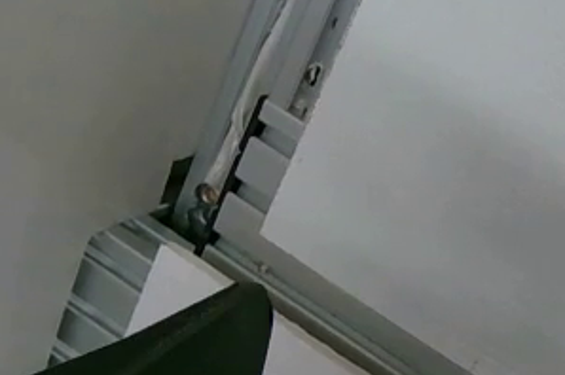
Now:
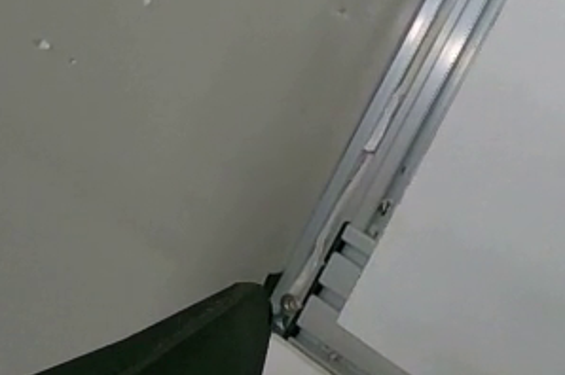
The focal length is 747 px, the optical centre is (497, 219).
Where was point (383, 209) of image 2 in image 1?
[312, 77]
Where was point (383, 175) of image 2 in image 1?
[309, 28]
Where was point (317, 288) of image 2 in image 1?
[234, 184]
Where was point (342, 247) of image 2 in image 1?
[261, 129]
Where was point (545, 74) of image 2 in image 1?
out of view
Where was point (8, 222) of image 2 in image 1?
out of view
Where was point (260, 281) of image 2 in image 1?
[163, 170]
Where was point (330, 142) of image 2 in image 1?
out of view
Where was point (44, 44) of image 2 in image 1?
out of view
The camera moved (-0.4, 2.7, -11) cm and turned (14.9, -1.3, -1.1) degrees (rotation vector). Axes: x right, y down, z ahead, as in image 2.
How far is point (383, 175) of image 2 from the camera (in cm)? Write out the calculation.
In image 1: (309, 28)
Lens distortion: small
Without the rotation = (309, 28) rotated by (-14.9, 1.3, 1.1) degrees = (334, 223)
Parallax in x = 334 - 383 = -49 px
Pixels from centre = 334 - 497 = -163 px
Depth = (focal length * move right - pixels from centre * move ahead) / parallax = (747 * (-0.4) - (-163) * (-11)) / (-49) = (-298.8 - 1793) / (-49) = -2091.8 / (-49) = 42.7 cm
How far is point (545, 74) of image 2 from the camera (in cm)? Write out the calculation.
In image 1: out of view, so can't triangulate
Depth by eye ≈ 38.5 cm
